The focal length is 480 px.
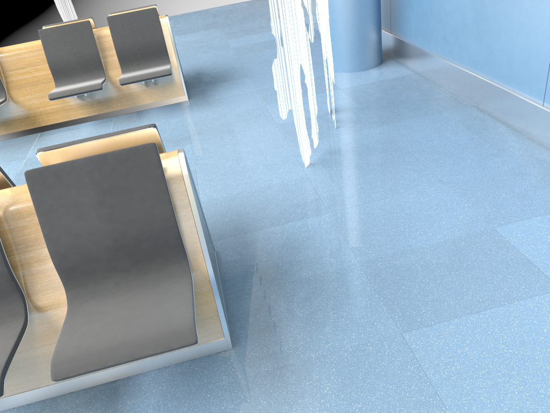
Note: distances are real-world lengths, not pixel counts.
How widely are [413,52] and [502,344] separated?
11.2 ft

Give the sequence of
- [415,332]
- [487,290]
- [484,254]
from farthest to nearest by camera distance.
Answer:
1. [484,254]
2. [487,290]
3. [415,332]

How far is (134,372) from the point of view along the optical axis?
2.01m

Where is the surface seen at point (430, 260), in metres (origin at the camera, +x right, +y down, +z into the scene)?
(0.77, 0.26, 2.35)

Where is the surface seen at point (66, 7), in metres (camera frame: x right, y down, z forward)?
(-2.41, -2.29, 5.49)

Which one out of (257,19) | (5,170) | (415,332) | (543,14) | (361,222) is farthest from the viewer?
(257,19)

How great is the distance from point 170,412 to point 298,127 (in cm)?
194

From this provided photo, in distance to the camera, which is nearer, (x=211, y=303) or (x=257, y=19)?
(x=211, y=303)

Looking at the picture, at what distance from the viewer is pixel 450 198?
2760mm

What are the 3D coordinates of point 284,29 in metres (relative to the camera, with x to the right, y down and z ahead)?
(0.06, -1.04, 2.80)

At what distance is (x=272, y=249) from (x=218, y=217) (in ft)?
1.70

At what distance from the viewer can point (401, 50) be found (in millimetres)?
4835

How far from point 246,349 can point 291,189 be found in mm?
1320

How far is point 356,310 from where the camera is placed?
7.03 ft

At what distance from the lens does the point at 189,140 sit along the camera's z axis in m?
4.05

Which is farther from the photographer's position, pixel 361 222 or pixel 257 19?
pixel 257 19

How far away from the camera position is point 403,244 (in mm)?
2476

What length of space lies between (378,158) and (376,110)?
0.86 metres

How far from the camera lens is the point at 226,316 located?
2.20 m

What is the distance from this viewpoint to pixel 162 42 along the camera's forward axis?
473 centimetres

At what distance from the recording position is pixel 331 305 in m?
2.19

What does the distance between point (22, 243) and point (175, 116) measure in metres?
2.91

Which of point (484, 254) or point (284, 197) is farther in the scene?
point (284, 197)
